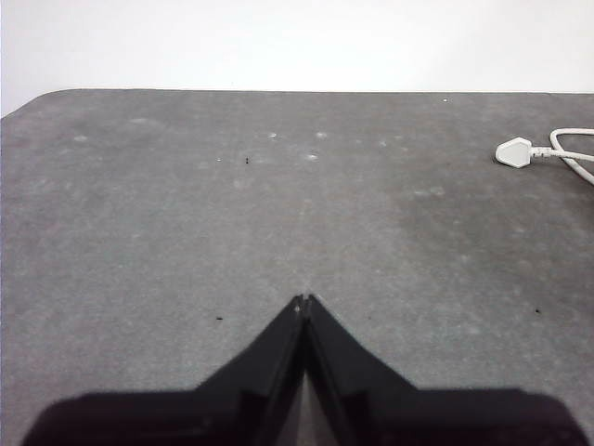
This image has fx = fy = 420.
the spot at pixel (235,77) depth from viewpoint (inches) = 27.5
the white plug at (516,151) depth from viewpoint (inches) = 18.9
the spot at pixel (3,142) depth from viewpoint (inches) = 19.9
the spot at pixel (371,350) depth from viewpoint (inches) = 10.3
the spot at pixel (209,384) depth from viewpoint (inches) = 3.2
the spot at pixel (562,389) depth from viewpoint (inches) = 9.5
